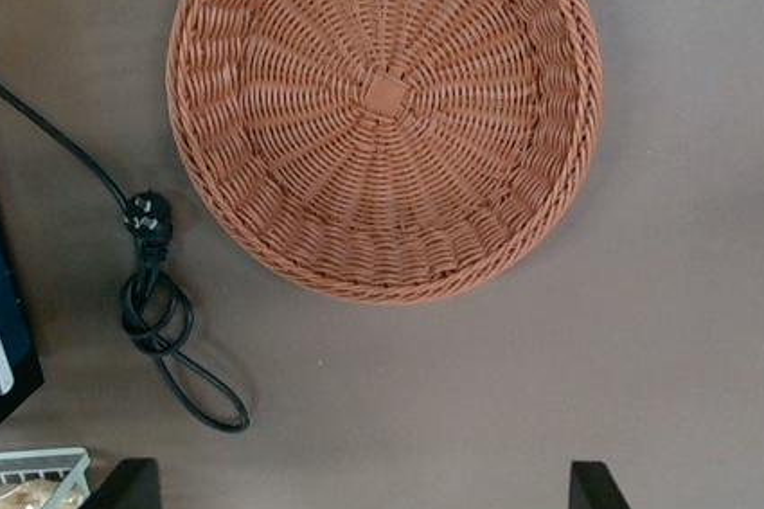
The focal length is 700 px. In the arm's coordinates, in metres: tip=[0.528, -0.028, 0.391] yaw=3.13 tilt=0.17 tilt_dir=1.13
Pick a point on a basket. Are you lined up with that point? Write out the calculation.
Basket: pixel (383, 72)
Spot straight below the gripper: (437, 160)
Error right in the image ≈ -0.039 m
Error up in the image ≈ 0.065 m
Image right, in the arm's axes = (cos(yaw), sin(yaw)) = (cos(3.13), sin(3.13)) = (-1.000, 0.012)
Image up, in the arm's axes = (-sin(yaw), cos(yaw)) = (-0.012, -1.000)
Move = error right × image right + error up × image up = -0.039 × (-1.000, 0.012) + 0.065 × (-0.012, -1.000) = (0.038, -0.065) m
Goal = tip + move = (0.528, -0.028) + (0.038, -0.065) = (0.566, -0.093) m
Length of the move = √(0.038² + (-0.065)²) = 0.075 m
Lined up (within 0.02 m)? 0.075 ≥ 0.02, so no
